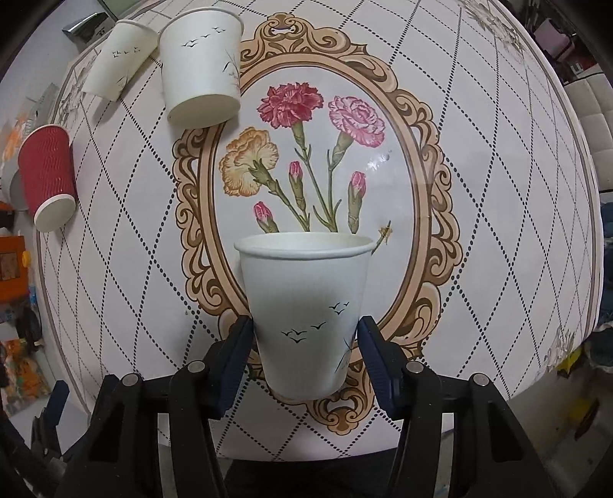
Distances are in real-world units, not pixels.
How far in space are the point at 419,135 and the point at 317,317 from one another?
0.151 metres

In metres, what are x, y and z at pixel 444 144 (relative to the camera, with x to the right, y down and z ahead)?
(0.109, -0.090, 0.144)

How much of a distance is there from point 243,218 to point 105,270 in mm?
159

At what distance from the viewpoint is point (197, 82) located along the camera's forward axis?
4.04 inches

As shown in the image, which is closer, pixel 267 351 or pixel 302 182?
pixel 267 351

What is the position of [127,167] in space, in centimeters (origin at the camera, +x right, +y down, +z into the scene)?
(-16.4, -8.5, 16.0)

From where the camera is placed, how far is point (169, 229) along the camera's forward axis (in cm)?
16.2

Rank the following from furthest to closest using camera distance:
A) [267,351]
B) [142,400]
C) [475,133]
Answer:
1. [475,133]
2. [267,351]
3. [142,400]

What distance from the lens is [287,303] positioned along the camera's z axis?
0.302 feet

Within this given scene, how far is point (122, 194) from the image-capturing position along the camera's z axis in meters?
0.162

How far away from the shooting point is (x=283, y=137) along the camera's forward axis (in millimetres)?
151

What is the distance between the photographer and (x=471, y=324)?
0.155 m

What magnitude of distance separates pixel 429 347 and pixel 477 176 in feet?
0.470

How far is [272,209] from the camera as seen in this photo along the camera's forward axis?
15.6 centimetres

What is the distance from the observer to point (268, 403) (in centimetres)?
17.0

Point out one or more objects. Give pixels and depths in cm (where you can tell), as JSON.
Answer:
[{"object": "red ribbed cup", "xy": [48, 184]}, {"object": "white paper cup", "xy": [306, 306], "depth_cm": 9.2}, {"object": "flower medallion", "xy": [306, 161], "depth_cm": 15.2}]

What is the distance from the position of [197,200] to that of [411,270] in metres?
0.163
